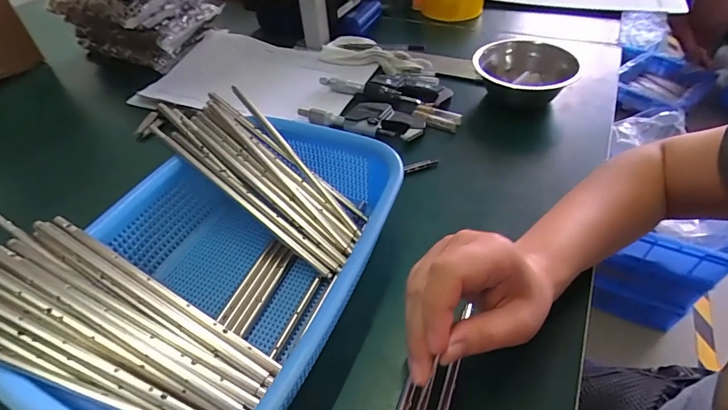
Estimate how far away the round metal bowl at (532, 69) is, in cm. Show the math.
Edge pixels: (472, 64), (580, 64)
Physical size ≈ 14.2 cm
Size in the image = 580 - 472 = 108 px
Focal length ≈ 400 px
Distance = focal length × physical size / size in the image = 400 × 14.2 / 108 = 52.6 cm
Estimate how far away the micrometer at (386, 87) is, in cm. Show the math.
Edge pixels: (320, 77), (453, 93)
Physical size ≈ 19.2 cm
Size in the image = √((453 - 320)² + (93 - 77)²) = 134 px
Distance = focal length × physical size / size in the image = 400 × 19.2 / 134 = 57.3 cm
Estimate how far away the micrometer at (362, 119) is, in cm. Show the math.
Edge pixels: (298, 110), (426, 126)
Physical size ≈ 16.4 cm
Size in the image = √((426 - 298)² + (126 - 110)²) = 129 px
Distance = focal length × physical size / size in the image = 400 × 16.4 / 129 = 50.9 cm
